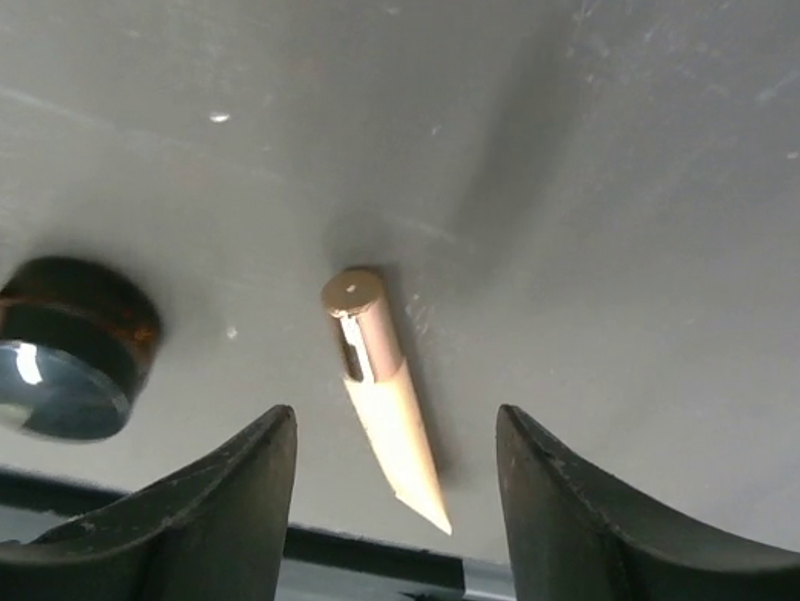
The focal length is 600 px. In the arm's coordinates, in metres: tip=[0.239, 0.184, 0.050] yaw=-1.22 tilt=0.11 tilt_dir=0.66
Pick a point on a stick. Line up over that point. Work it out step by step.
Stick: at (383, 397)
Spot straight below the gripper: (399, 347)
Offset right in the image ≈ -0.004 m
Offset up in the image ≈ -0.018 m
Image right, in the arm's axes = (cos(yaw), sin(yaw)) = (cos(-1.22), sin(-1.22)) = (0.344, -0.939)
Image up, in the arm's axes = (-sin(yaw), cos(yaw)) = (0.939, 0.344)
Move = offset right × image right + offset up × image up = -0.004 × (0.344, -0.939) + (-0.018) × (0.939, 0.344) = (-0.018, -0.002) m
Target = tip + move = (0.239, 0.184) + (-0.018, -0.002) = (0.221, 0.182) m
Length of the move = √((-0.018)² + (-0.002)²) = 0.018 m
Already lined up (within 0.02 m)? 0.018 < 0.02, so yes
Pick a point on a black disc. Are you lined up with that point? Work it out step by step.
Black disc: at (60, 365)
Spot straight below the gripper: (399, 347)
Offset right in the image ≈ -0.086 m
Offset up in the image ≈ 0.007 m, after correcting for the viewing angle (in raw pixels, the point is below the landing spot)
Image right, in the arm's axes = (cos(yaw), sin(yaw)) = (cos(-1.22), sin(-1.22)) = (0.344, -0.939)
Image up, in the arm's axes = (-sin(yaw), cos(yaw)) = (0.939, 0.344)
Move = offset right × image right + offset up × image up = -0.086 × (0.344, -0.939) + 0.007 × (0.939, 0.344) = (-0.023, 0.083) m
Target = tip + move = (0.239, 0.184) + (-0.023, 0.083) = (0.216, 0.267) m
Length of the move = √((-0.023)² + 0.083²) = 0.086 m
Lined up (within 0.02 m)? 0.086 ≥ 0.02, so no
